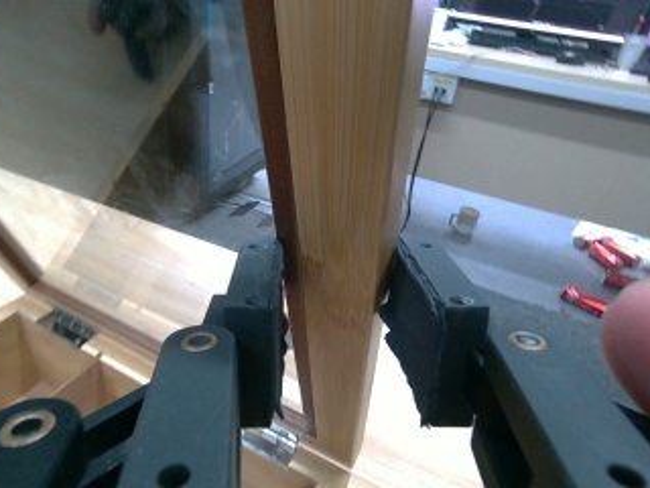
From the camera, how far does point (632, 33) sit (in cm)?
135.4

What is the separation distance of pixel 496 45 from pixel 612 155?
0.49 m

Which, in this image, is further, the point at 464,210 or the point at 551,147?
the point at 464,210

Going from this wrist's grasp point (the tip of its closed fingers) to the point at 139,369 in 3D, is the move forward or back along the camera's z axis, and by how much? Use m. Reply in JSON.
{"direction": "forward", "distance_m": 0.128}

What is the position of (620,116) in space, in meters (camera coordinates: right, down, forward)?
(0.826, -0.356, 1.273)

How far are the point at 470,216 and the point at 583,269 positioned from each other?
1.585 feet

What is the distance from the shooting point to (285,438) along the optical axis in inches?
8.32

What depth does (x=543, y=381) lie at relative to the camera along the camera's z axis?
0.208ft

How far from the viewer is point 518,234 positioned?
1.99 metres

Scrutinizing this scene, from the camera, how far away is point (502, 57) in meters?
1.34

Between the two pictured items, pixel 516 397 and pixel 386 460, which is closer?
pixel 516 397

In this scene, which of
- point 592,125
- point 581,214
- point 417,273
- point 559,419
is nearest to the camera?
point 559,419

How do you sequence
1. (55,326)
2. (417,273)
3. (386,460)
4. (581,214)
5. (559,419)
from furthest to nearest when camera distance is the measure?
(581,214) > (386,460) > (55,326) > (417,273) > (559,419)

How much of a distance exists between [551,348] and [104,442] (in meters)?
0.07

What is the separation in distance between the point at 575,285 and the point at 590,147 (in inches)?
23.59

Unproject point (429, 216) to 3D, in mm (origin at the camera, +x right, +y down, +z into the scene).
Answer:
(474, -125, 2045)

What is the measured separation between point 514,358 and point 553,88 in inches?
56.91

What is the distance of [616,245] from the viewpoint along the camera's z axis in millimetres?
1924

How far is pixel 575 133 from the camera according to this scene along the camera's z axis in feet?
4.39

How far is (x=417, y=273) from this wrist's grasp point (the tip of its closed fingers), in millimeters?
30

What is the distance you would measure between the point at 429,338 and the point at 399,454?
253mm

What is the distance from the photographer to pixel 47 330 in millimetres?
256

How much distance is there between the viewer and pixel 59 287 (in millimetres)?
273

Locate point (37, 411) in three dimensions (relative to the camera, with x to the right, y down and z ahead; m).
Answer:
(-0.037, 0.022, 0.055)

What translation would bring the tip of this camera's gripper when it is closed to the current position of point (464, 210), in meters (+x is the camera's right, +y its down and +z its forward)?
(0.602, -0.153, 1.849)

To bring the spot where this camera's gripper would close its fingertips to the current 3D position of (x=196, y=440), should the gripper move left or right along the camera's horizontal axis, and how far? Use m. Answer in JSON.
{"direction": "left", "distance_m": 0.018}

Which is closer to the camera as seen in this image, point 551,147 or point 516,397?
point 516,397
